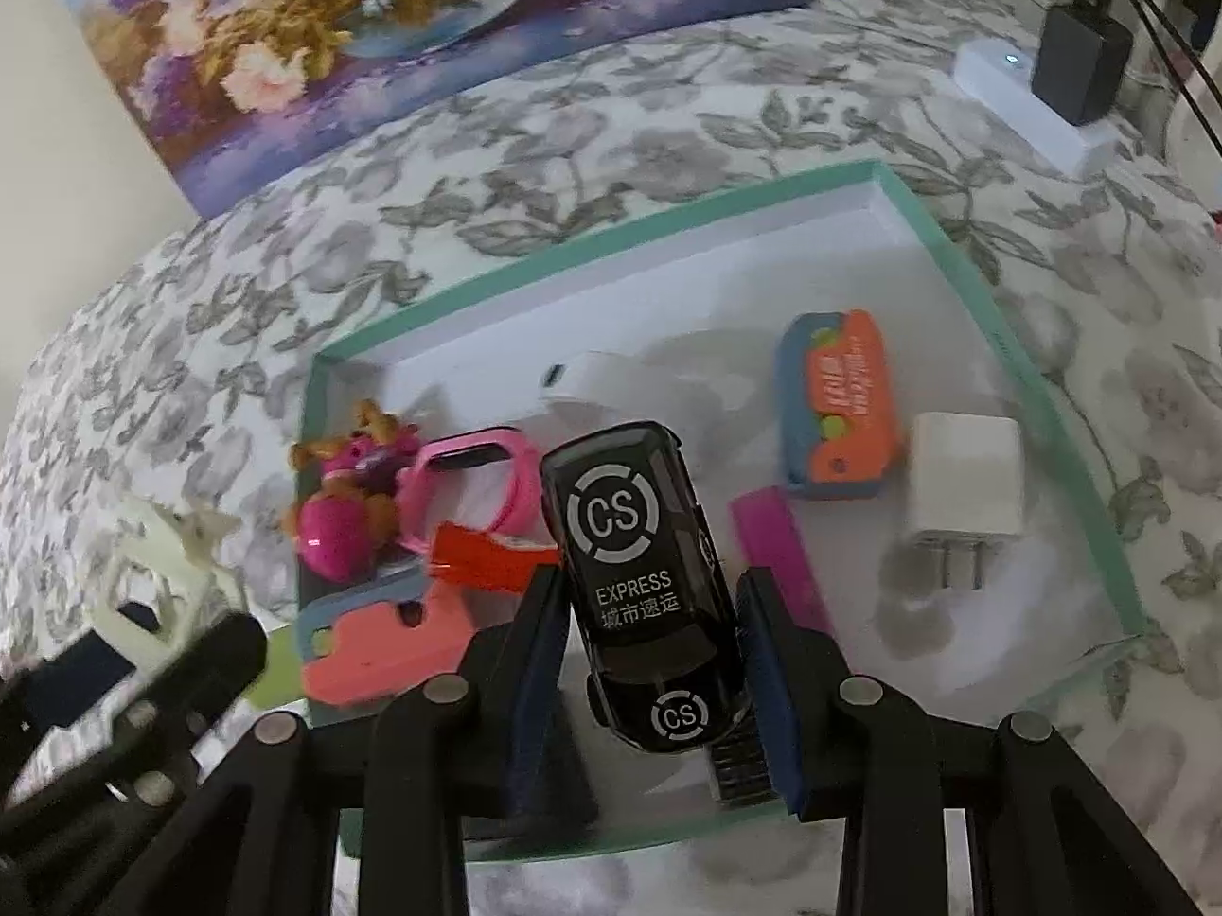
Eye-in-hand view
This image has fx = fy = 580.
From the viewpoint of someone looking out from the camera, is the white charger plug on their right or left?
=> right
Is it accurate to tell a viewer of this photo that the dog toy sits on the right side of the white charger plug?
=> no
In standard image pixel coordinates, would the check x(the clip) < x(the black toy car) pass?
=> yes
If the clip were spun around to face directly away from the pink watch, which side of the picture would it be facing, right or left?
=> left
Suppose a leash fixed at the camera lets a toy go as far as the dog toy at most. Could the toy get to the clip?
=> yes
